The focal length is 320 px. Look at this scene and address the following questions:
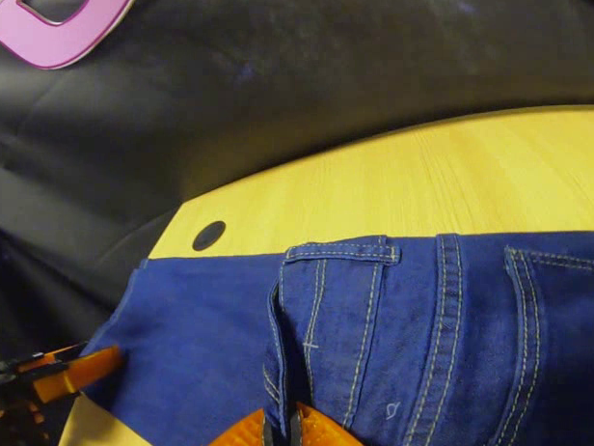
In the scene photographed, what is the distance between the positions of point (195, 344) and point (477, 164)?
0.956ft

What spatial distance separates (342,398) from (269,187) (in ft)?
0.941

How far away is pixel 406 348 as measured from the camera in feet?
0.408

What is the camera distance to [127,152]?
0.385m

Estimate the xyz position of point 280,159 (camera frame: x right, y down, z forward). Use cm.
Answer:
(-2.1, -9.4, 39.4)

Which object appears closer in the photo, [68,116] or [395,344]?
[395,344]

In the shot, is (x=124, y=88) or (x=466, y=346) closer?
(x=466, y=346)

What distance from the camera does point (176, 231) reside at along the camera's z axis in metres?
0.410

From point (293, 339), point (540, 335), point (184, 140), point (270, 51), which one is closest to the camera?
point (540, 335)

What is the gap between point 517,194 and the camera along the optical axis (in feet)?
0.640

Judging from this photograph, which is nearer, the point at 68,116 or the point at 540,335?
the point at 540,335

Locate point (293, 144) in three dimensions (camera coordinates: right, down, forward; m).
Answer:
(-0.003, -0.111, 0.374)

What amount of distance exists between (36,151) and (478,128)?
62.9 cm

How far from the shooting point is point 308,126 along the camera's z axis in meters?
0.354

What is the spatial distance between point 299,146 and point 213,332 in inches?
10.58

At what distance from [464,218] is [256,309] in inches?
6.51

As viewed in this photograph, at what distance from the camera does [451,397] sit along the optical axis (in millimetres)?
96

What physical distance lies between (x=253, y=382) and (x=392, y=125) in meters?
0.327

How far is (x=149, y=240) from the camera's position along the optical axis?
521 mm

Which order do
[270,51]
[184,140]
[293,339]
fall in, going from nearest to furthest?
[293,339]
[270,51]
[184,140]

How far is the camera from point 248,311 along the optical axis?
0.204 metres

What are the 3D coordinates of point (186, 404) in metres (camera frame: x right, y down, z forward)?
(-0.074, 0.134, 0.163)

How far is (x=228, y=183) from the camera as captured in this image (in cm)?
43.8
